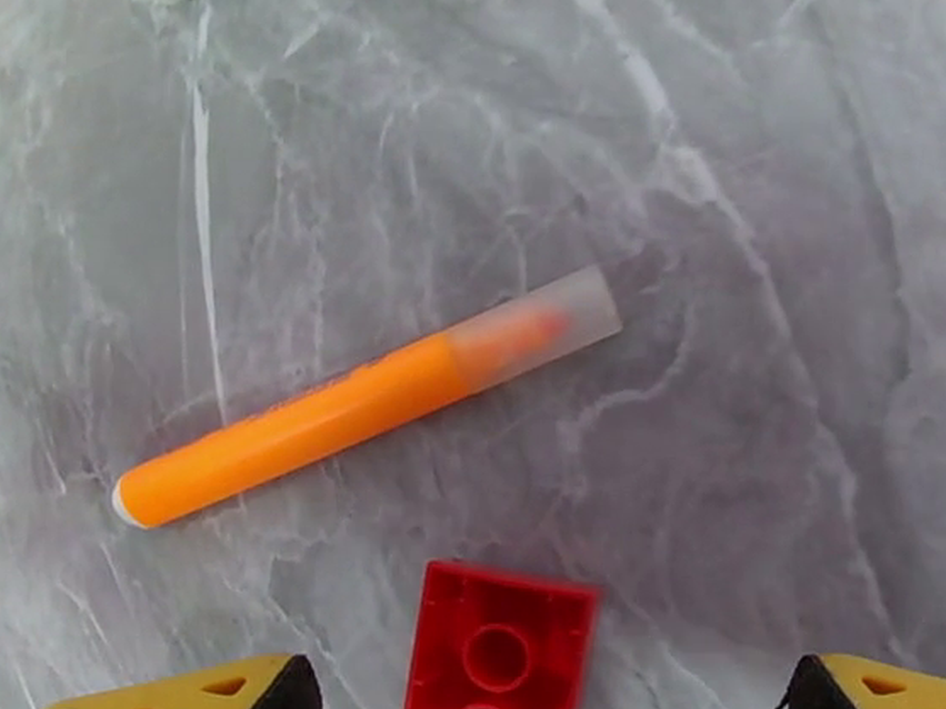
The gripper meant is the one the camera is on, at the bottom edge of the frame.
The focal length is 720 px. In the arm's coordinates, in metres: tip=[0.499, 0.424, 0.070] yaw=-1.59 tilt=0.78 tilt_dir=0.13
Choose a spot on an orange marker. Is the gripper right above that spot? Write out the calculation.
Orange marker: at (563, 317)
Going straight down, the gripper lands at: (585, 662)
Gap right in the picture: about -0.004 m
Gap up in the picture: about 0.069 m
Picture right, in the arm's axes = (cos(yaw), sin(yaw)) = (cos(-1.59), sin(-1.59)) = (-0.019, -1.000)
Picture up, in the arm's axes = (-sin(yaw), cos(yaw)) = (1.000, -0.019)
Move = gap right * picture right + gap up * picture up = -0.004 * (-0.019, -1.000) + 0.069 * (1.000, -0.019) = (0.069, 0.003) m
New position = tip + move = (0.499, 0.424) + (0.069, 0.003) = (0.568, 0.427) m
Length of the move = sqrt(0.069^2 + 0.003^2) = 0.069 m
Lined up (within 0.02 m)? 0.069 >= 0.02, so no
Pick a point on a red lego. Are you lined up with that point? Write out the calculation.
Red lego: at (501, 640)
Going straight down, the gripper lands at: (585, 662)
Gap right in the picture: about -0.016 m
Gap up in the picture: about 0.004 m
Picture right, in the arm's axes = (cos(yaw), sin(yaw)) = (cos(-1.59), sin(-1.59)) = (-0.019, -1.000)
Picture up, in the arm's axes = (-sin(yaw), cos(yaw)) = (1.000, -0.019)
Move = gap right * picture right + gap up * picture up = -0.016 * (-0.019, -1.000) + 0.004 * (1.000, -0.019) = (0.004, 0.016) m
New position = tip + move = (0.499, 0.424) + (0.004, 0.016) = (0.503, 0.440) m
Length of the move = sqrt(0.004^2 + 0.016^2) = 0.016 m
Lined up (within 0.02 m)? 0.016 < 0.02, so yes
